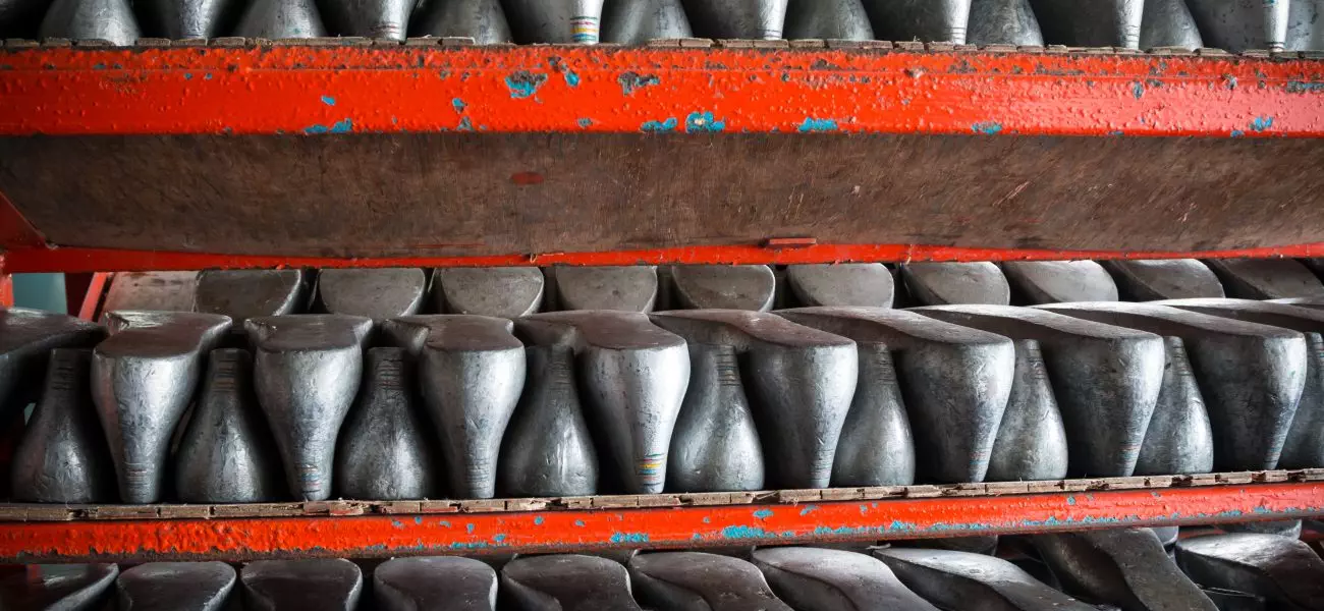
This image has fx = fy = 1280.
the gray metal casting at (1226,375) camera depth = 0.796 m
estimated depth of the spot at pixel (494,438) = 0.716 m
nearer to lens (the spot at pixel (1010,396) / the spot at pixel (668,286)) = the spot at pixel (1010,396)
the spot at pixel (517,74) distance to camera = 0.649 m
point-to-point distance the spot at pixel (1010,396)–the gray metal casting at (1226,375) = 0.140 m
